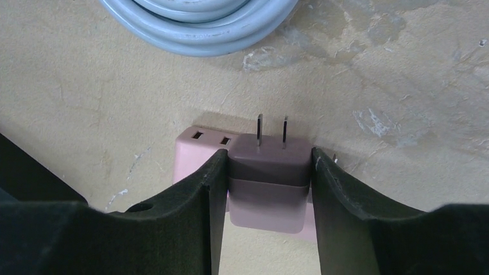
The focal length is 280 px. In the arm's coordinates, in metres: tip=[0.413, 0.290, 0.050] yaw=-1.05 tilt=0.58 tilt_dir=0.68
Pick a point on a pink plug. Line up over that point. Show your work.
Pink plug: pixel (270, 159)
Going straight down, the gripper lands at: (270, 154)
Offset right in the picture: about 0.002 m
Offset up in the picture: about 0.005 m
Picture right, in the arm's axes = (cos(yaw), sin(yaw)) = (cos(-1.05), sin(-1.05)) = (0.498, -0.867)
Picture up, in the arm's axes = (-sin(yaw), cos(yaw)) = (0.867, 0.498)
Move = offset right * picture right + offset up * picture up = 0.002 * (0.498, -0.867) + 0.005 * (0.867, 0.498) = (0.005, 0.001) m
Goal = tip + move = (0.413, 0.290) + (0.005, 0.001) = (0.418, 0.291) m
Length of the move = sqrt(0.005^2 + 0.001^2) = 0.005 m
Lined up before moving (within 0.02 m)? 0.005 < 0.02, so yes
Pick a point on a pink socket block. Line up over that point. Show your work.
Pink socket block: pixel (196, 150)
Going straight down, the gripper lands at: (270, 154)
Offset right in the picture: about -0.046 m
Offset up in the picture: about -0.005 m
Picture right, in the arm's axes = (cos(yaw), sin(yaw)) = (cos(-1.05), sin(-1.05)) = (0.498, -0.867)
Picture up, in the arm's axes = (-sin(yaw), cos(yaw)) = (0.867, 0.498)
Move = offset right * picture right + offset up * picture up = -0.046 * (0.498, -0.867) + (-0.005) * (0.867, 0.498) = (-0.027, 0.037) m
Goal = tip + move = (0.413, 0.290) + (-0.027, 0.037) = (0.386, 0.327) m
Length of the move = sqrt((-0.027)^2 + 0.037^2) = 0.046 m
Lined up before moving (within 0.02 m)? 0.046 >= 0.02, so no
